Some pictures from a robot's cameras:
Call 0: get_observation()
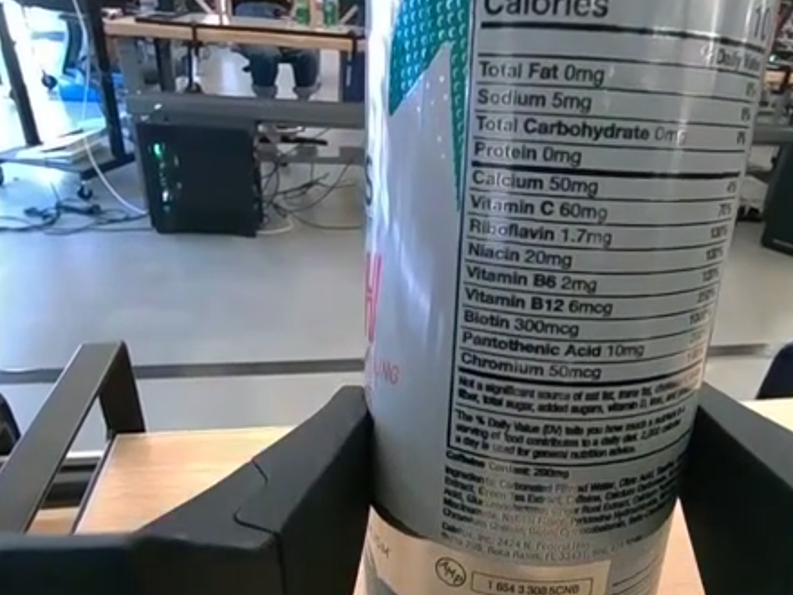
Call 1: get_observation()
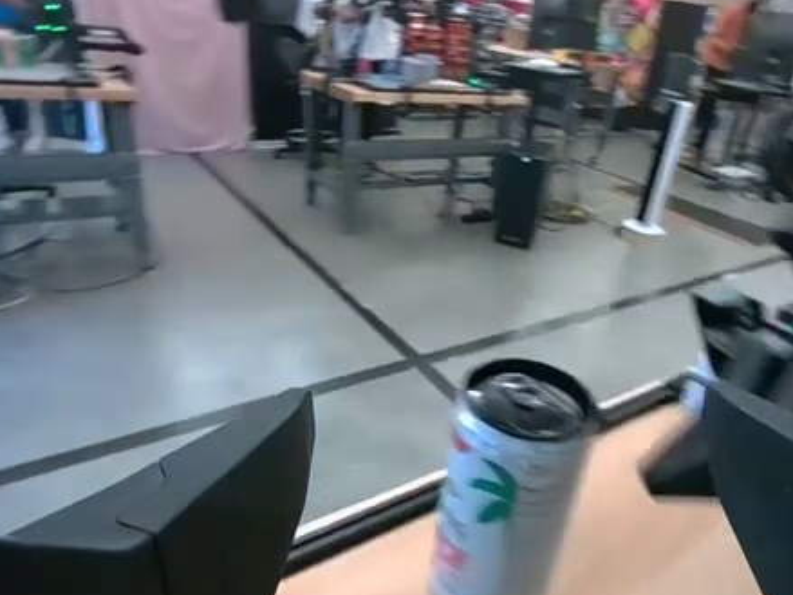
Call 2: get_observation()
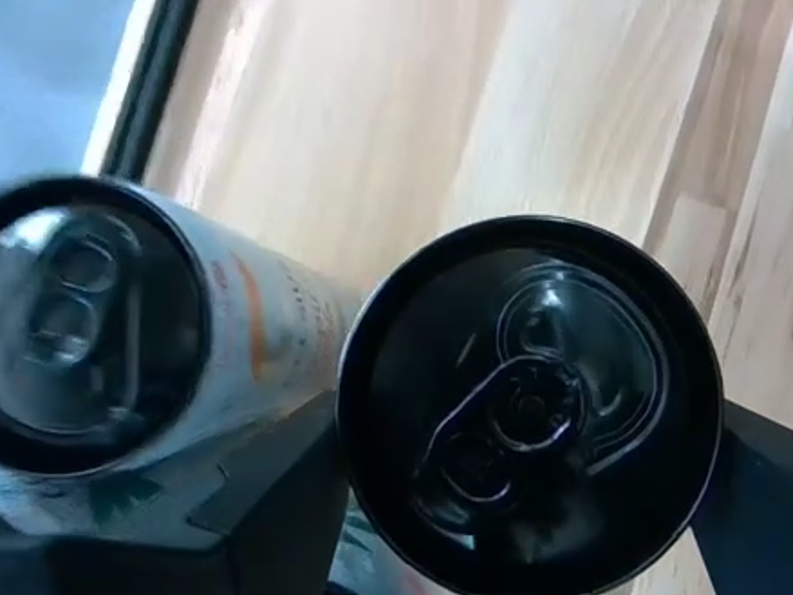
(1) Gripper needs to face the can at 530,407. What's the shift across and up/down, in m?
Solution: The move is 0.003 meters to the right and 0.009 meters up.
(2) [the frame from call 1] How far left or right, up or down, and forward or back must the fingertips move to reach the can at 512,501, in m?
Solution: Shift 0.013 meters to the right, 0.090 meters down and 0.092 meters forward.
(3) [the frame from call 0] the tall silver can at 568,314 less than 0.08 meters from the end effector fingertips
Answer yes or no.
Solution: Yes.
